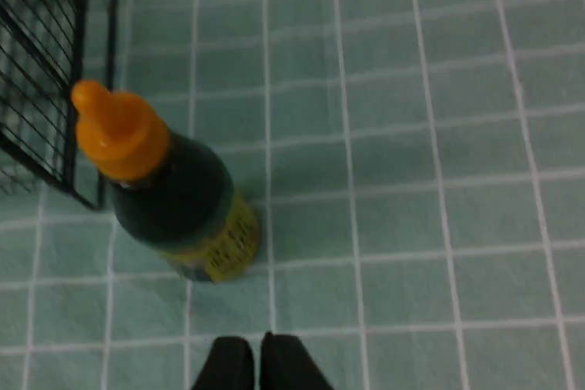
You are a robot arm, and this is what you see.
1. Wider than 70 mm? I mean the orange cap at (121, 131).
No.
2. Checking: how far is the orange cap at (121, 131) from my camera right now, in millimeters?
256 mm.
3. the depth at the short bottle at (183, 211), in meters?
0.301 m.
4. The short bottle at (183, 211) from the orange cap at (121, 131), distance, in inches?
2.2 in.
